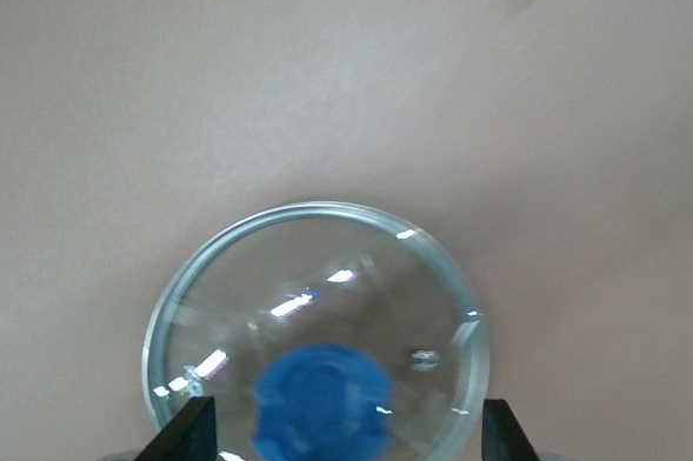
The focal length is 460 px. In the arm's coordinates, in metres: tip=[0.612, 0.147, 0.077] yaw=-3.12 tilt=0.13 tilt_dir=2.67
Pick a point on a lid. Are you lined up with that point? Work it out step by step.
Lid: at (327, 325)
Where the gripper would land: (348, 376)
Gap right in the image ≈ -0.008 m
Gap up in the image ≈ 0.006 m
Image right, in the arm's axes = (cos(yaw), sin(yaw)) = (cos(-3.12), sin(-3.12)) = (-1.000, -0.022)
Image up, in the arm's axes = (-sin(yaw), cos(yaw)) = (0.022, -1.000)
Move = gap right * image right + gap up * image up = -0.008 * (-1.000, -0.022) + 0.006 * (0.022, -1.000) = (0.008, -0.006) m
Goal = tip + move = (0.612, 0.147) + (0.008, -0.006) = (0.620, 0.141) m
Length of the move = sqrt(0.008^2 + (-0.006)^2) = 0.010 m
Lined up (within 0.02 m)? 0.010 < 0.02, so yes
